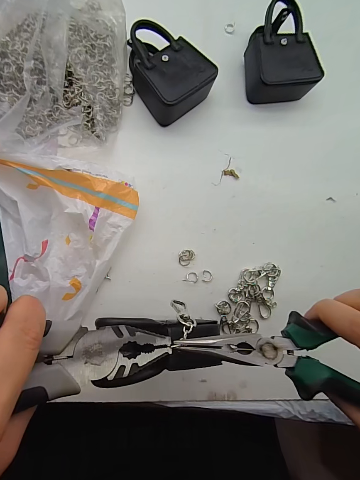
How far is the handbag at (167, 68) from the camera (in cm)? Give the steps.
Edges: (134, 22), (195, 107)
Real size ≈ 11.6 cm
Size in pixels = √((195 - 134)² + (107 - 22)²) = 105 px
Focal length ≈ 250 px
Depth = focal length · real size / size in pixels = 250 · 11.6 / 105 = 27.6 cm
